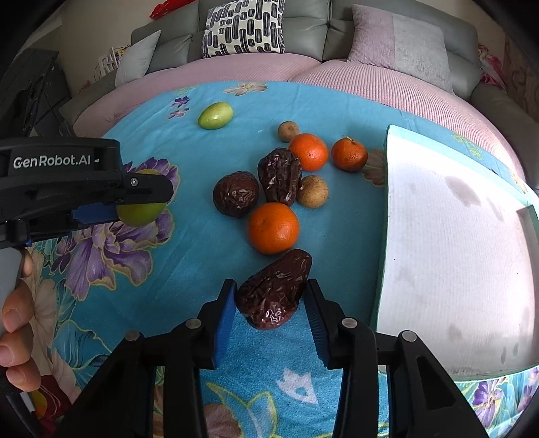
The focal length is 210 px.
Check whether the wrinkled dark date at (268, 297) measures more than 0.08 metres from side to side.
no
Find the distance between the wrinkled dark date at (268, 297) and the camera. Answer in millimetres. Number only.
107
